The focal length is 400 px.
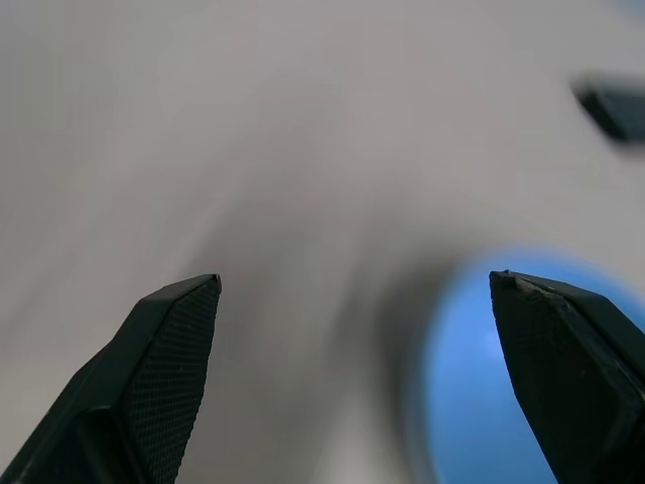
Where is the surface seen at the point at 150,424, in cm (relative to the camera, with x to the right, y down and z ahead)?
(-2.7, 3.0, 6.4)

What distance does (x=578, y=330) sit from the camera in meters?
0.07

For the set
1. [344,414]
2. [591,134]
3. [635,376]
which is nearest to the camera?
[635,376]

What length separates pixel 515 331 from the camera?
0.289 feet

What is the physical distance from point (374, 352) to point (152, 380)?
5.80 inches

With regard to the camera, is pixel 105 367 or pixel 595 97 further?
pixel 595 97

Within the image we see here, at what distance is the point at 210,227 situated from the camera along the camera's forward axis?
0.666 ft

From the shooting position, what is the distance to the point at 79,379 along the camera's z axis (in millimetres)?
61

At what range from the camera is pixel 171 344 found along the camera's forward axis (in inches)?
2.85

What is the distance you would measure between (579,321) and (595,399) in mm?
13

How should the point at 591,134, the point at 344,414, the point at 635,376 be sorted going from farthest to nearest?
the point at 591,134 → the point at 344,414 → the point at 635,376

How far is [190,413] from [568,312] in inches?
2.97

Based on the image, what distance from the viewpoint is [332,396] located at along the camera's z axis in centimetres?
18.0

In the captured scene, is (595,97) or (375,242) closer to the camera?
(375,242)

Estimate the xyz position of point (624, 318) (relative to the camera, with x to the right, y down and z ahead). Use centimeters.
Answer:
(5.4, 1.3, 6.9)

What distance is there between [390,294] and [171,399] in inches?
6.32

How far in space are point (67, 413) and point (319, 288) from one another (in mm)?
155

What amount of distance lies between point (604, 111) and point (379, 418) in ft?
1.29

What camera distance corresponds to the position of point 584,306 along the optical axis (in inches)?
2.83

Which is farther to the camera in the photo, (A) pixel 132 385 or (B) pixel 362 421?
(B) pixel 362 421

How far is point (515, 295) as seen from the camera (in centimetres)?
8.8

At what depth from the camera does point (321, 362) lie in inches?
7.36

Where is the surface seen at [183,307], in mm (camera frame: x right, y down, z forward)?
(-27, 13, 79)
